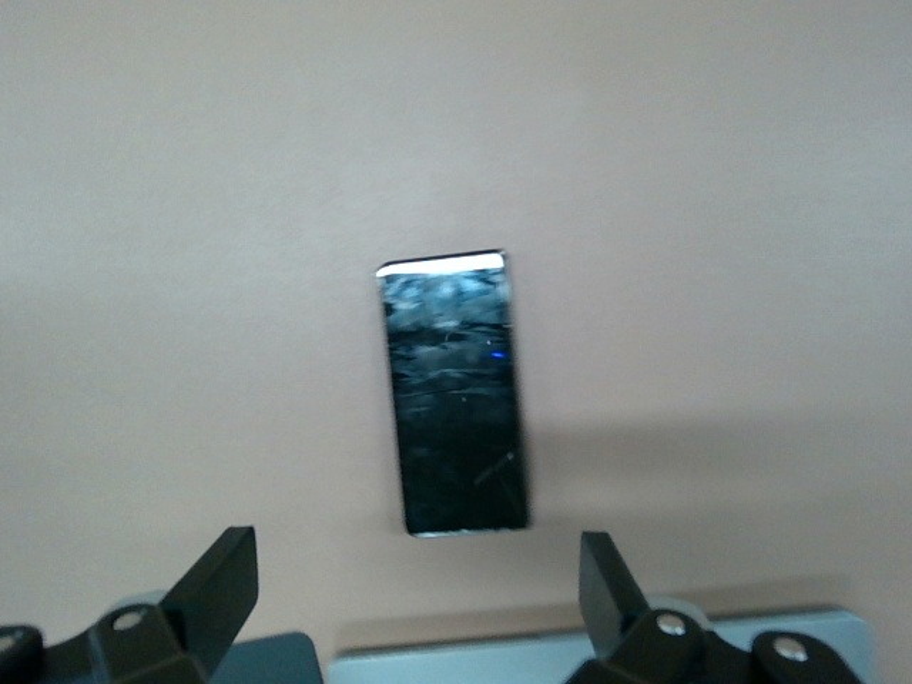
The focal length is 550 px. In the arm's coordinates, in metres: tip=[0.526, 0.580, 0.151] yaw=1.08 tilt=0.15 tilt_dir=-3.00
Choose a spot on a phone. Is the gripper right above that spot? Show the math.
Phone: pixel (452, 399)
Going straight down, the gripper lands at: (461, 450)
Error right in the image ≈ -0.005 m
Error up in the image ≈ 0.029 m
Image right, in the arm's axes = (cos(yaw), sin(yaw)) = (cos(1.08), sin(1.08)) = (0.471, 0.882)
Image up, in the arm's axes = (-sin(yaw), cos(yaw)) = (-0.882, 0.471)
Move = error right × image right + error up × image up = -0.005 × (0.471, 0.882) + 0.029 × (-0.882, 0.471) = (-0.028, 0.009) m
Goal = tip + move = (0.526, 0.580) + (-0.028, 0.009) = (0.498, 0.589) m
Length of the move = √((-0.028)² + 0.009²) = 0.029 m
Lined up (within 0.02 m)? 0.029 ≥ 0.02, so no
